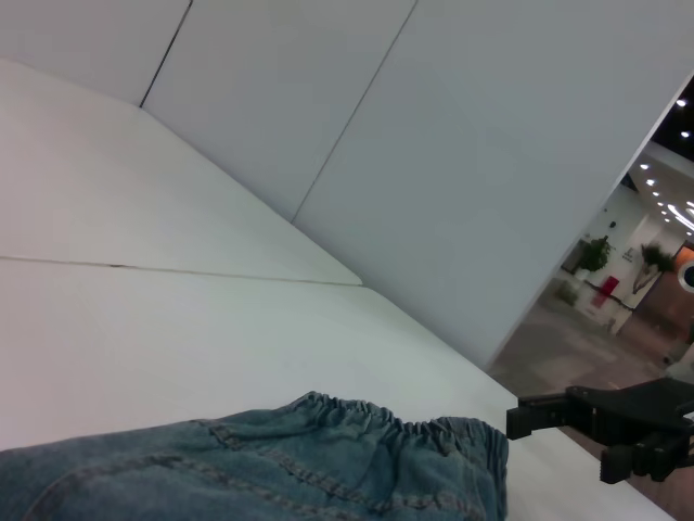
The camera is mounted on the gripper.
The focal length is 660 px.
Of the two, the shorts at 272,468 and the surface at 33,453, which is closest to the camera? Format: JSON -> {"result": "surface at 33,453"}
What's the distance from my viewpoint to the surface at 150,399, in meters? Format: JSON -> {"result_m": 0.403}
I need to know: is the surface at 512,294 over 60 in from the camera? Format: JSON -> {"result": false}
